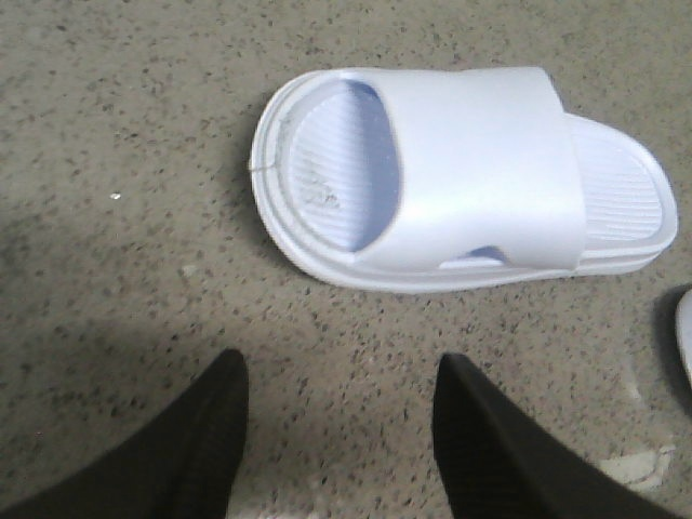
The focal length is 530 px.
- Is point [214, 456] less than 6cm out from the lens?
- no
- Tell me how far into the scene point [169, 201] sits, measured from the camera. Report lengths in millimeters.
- Looks like 196mm.
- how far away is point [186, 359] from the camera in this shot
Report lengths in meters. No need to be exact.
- Estimated at 0.18m.
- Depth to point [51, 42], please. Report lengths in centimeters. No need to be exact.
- 20cm or so.
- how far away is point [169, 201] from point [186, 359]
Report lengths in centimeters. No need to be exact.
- Around 6cm.
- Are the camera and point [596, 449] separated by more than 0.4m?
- no
